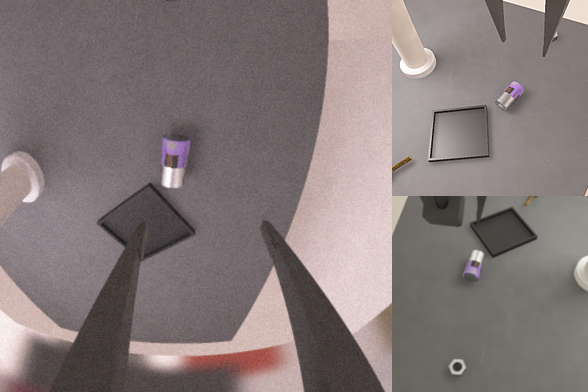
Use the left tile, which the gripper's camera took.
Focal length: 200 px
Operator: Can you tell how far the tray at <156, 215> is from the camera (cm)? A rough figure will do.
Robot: Roughly 31cm.
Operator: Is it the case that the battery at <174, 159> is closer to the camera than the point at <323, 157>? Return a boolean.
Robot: True
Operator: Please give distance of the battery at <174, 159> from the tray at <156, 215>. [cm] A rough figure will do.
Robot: Estimated: 11cm.
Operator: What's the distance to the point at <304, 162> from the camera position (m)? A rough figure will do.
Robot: Roughly 0.28m from the viewpoint.
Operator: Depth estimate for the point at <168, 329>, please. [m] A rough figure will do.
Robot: Its depth is about 0.59m.
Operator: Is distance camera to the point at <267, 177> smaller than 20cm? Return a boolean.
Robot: False
